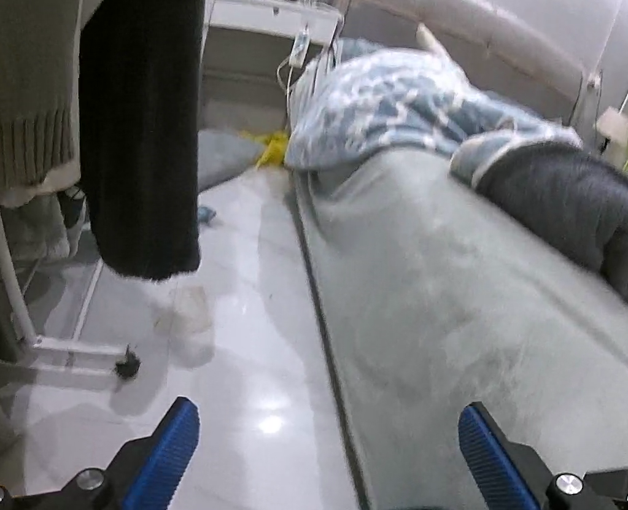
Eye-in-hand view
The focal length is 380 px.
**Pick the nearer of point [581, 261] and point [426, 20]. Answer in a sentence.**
Point [581, 261] is the nearer one.

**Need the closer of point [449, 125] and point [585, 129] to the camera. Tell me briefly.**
Point [449, 125], it seems.

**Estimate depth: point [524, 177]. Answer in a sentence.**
It's about 47.7cm away.

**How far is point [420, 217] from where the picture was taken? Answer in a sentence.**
The camera is 52.3cm from point [420, 217].

